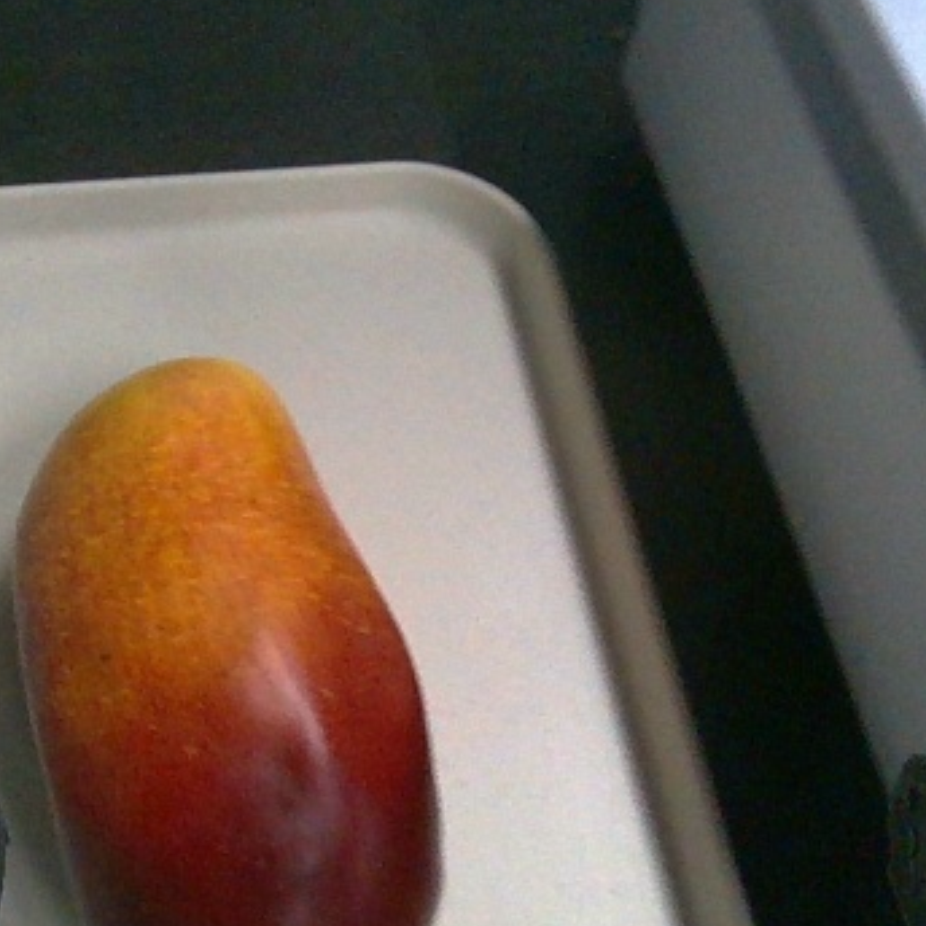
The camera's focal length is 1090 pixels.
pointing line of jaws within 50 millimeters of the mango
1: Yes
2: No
1
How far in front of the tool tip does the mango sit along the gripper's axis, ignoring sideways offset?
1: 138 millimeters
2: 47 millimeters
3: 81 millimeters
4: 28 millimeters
2
